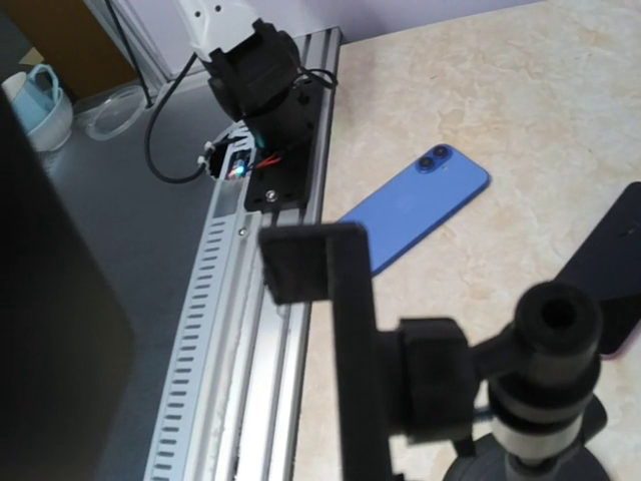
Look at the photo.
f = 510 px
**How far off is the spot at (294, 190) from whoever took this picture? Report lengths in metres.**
0.508

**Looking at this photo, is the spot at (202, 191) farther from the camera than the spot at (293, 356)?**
Yes

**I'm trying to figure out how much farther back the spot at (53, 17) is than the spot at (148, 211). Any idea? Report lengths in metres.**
0.817

